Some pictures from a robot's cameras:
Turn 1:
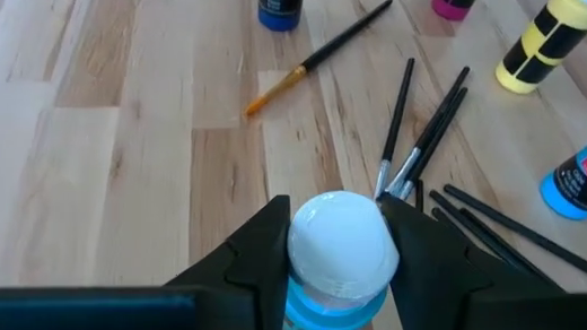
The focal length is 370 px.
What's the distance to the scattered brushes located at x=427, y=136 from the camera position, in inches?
approximately 9.4 inches

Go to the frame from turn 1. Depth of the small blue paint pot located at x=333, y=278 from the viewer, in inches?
approximately 3.2 inches

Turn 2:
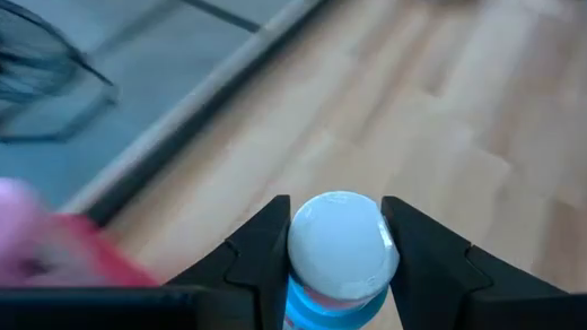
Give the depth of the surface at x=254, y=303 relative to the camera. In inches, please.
approximately 2.4 inches

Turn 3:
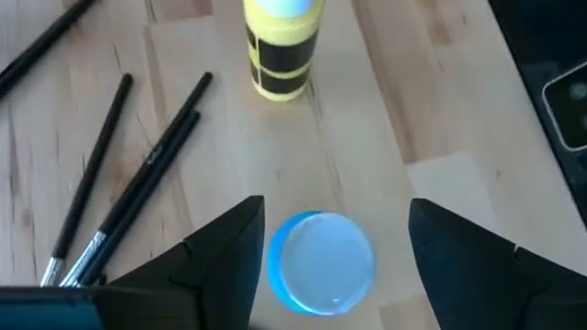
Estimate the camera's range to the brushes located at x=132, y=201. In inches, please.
approximately 7.7 inches

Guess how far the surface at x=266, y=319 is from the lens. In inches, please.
approximately 7.4 inches

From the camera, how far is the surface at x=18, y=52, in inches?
approximately 8.4 inches

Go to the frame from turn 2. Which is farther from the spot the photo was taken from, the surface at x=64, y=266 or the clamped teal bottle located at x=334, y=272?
the surface at x=64, y=266

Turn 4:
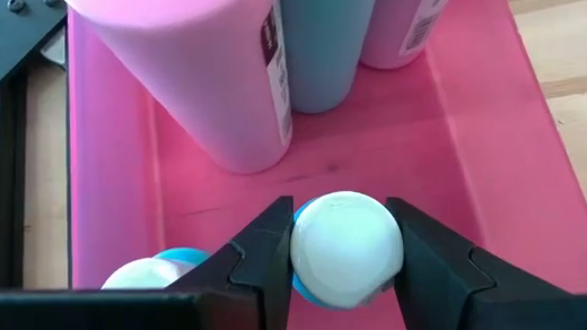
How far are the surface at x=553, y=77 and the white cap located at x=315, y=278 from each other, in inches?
approximately 8.2 inches

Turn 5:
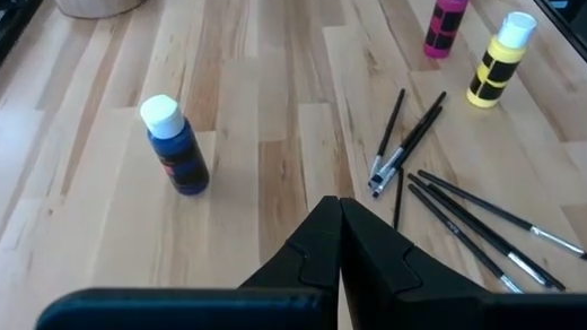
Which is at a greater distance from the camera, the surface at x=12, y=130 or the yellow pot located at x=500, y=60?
the surface at x=12, y=130

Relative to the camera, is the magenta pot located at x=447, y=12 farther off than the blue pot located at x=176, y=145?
yes

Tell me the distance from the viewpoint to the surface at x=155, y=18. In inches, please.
approximately 20.1 inches

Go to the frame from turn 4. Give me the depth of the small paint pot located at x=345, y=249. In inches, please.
approximately 3.4 inches

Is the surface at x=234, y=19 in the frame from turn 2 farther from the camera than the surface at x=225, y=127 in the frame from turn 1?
yes

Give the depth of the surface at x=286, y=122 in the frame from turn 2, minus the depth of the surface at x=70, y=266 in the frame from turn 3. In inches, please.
7.6 inches

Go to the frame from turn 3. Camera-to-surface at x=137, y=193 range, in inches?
approximately 7.7 inches

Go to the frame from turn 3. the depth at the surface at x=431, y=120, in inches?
approximately 8.6 inches

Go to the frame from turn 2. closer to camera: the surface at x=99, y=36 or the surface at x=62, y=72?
the surface at x=62, y=72

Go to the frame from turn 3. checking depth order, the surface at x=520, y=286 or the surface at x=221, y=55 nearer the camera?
the surface at x=520, y=286

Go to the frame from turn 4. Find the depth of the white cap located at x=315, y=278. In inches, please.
approximately 3.4 inches

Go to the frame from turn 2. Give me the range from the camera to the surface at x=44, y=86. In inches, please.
approximately 54.3 inches

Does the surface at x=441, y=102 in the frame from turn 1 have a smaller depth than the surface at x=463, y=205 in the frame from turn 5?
yes

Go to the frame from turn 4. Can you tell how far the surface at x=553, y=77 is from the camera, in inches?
approximately 8.2 inches

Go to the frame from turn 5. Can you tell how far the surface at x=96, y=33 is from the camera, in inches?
approximately 19.5 inches

